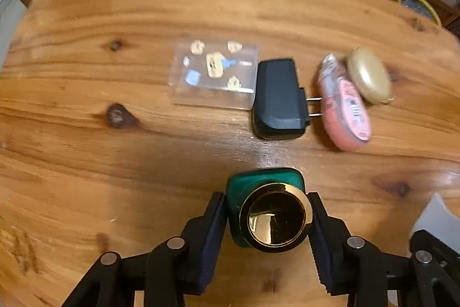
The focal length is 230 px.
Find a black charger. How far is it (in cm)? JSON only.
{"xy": [276, 97], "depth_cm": 15.6}
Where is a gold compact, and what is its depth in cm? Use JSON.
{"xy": [369, 75], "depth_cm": 17.1}
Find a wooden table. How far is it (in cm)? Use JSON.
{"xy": [112, 189], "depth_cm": 14.9}
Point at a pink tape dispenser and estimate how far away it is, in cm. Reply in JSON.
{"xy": [345, 109], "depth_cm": 15.4}
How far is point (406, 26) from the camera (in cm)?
22.5
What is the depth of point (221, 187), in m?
0.163
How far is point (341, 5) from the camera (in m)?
0.211
